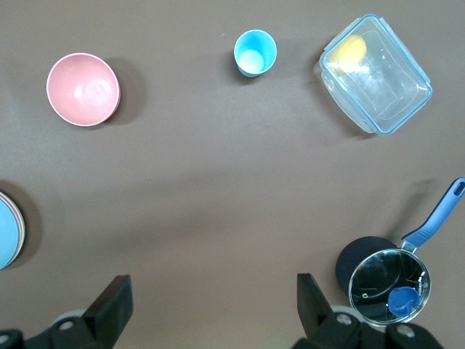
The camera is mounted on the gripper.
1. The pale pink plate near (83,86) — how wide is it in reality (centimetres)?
About 13.7cm across.
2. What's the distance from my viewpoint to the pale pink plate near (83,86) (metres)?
Looks like 0.559m.
